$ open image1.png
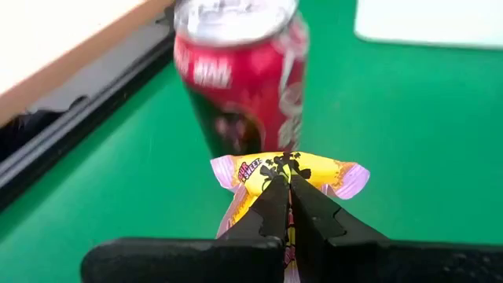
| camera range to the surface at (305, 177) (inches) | 4.5 |
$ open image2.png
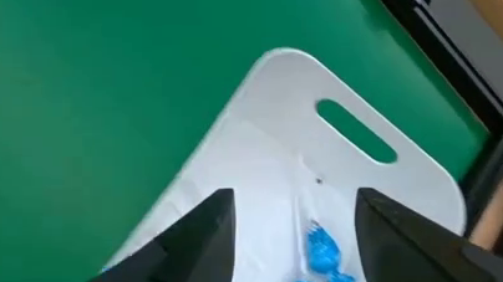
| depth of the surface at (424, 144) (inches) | 12.8 |
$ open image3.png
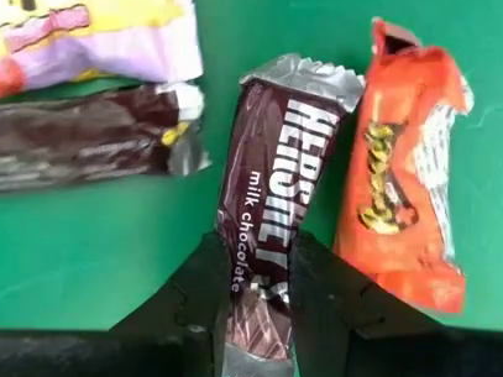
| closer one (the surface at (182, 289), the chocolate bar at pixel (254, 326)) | surface at (182, 289) |
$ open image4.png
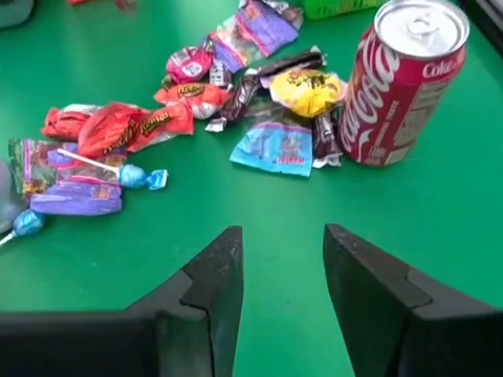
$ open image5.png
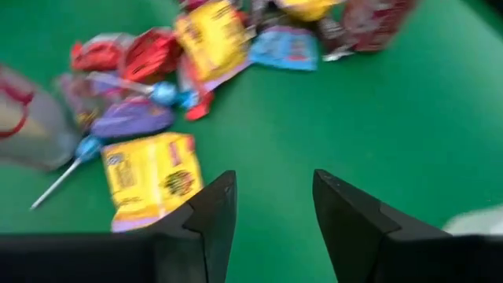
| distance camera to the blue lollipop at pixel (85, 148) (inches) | 8.9 |
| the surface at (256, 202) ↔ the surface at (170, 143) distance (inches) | 3.7 |
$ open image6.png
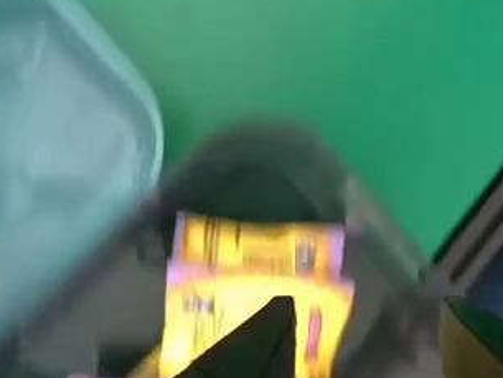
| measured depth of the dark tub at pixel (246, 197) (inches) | 9.5 |
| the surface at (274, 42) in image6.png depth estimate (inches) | 9.5 |
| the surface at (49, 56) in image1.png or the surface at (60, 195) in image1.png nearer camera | surface at (60, 195) in image1.png |
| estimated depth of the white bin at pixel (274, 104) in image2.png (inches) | 9.4 |
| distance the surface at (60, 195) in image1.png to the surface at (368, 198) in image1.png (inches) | 9.5 |
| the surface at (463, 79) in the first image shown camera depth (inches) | 9.9 |
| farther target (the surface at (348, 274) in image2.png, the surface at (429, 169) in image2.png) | surface at (348, 274) in image2.png |
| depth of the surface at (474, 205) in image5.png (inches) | 9.0 |
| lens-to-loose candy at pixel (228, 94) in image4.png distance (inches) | 12.9 |
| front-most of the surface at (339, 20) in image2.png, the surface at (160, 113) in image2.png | surface at (160, 113) in image2.png |
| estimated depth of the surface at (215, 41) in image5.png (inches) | 9.6 |
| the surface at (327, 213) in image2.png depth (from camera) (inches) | 10.7 |
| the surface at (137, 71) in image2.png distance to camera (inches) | 10.0 |
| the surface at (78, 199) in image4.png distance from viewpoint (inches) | 11.0 |
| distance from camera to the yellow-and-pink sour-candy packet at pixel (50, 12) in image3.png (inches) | 3.6 |
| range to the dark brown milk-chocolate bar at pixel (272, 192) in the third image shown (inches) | 3.9 |
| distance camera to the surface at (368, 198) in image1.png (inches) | 7.2 |
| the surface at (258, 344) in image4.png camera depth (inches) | 9.6 |
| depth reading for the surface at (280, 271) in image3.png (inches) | 3.7 |
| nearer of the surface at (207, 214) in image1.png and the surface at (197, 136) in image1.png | surface at (207, 214) in image1.png |
